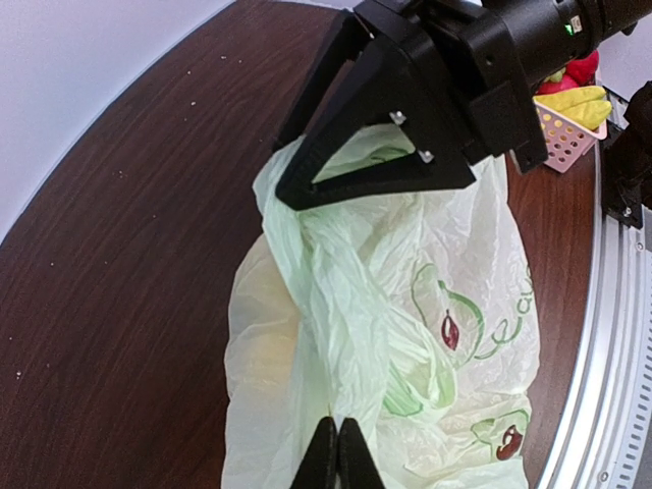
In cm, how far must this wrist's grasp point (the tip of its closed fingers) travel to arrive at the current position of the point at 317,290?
4.8

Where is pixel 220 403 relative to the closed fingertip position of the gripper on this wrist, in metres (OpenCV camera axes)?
(-0.098, 0.074, 0.170)

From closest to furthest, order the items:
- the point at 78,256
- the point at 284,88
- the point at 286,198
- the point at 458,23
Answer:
the point at 458,23 → the point at 286,198 → the point at 78,256 → the point at 284,88

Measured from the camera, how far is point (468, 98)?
9.0 centimetres

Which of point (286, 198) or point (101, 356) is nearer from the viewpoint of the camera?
point (286, 198)

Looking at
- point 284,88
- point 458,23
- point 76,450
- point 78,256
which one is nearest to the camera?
point 458,23

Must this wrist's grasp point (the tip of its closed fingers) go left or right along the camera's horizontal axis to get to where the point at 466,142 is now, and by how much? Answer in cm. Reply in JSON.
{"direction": "right", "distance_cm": 4.5}

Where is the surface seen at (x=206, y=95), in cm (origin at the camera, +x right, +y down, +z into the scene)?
(-17.9, -22.3, 42.2)

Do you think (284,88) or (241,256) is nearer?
(241,256)

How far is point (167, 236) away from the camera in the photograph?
329 millimetres

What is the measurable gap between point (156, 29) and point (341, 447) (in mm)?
668

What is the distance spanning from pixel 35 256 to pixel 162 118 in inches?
9.96

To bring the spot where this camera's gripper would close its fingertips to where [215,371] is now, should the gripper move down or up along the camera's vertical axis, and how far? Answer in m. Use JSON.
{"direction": "down", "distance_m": 0.048}

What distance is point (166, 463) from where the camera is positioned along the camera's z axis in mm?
238

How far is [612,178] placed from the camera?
0.344 m

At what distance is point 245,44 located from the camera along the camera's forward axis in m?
0.475

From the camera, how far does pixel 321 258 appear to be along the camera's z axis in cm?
12.6

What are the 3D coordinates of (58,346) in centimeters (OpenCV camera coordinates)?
(-29.8, 9.9, 27.8)

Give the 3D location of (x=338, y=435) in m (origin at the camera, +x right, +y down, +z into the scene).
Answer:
(0.001, 0.050, 0.086)

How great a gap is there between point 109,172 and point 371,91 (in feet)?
1.353

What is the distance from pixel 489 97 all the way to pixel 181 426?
1.025ft

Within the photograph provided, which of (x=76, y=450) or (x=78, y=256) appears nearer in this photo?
(x=76, y=450)

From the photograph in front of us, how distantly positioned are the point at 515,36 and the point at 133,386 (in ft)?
1.193

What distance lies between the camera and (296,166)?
0.127 m

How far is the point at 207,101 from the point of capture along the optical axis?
415mm

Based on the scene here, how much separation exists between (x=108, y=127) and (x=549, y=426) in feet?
2.145

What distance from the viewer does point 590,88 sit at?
0.937 feet
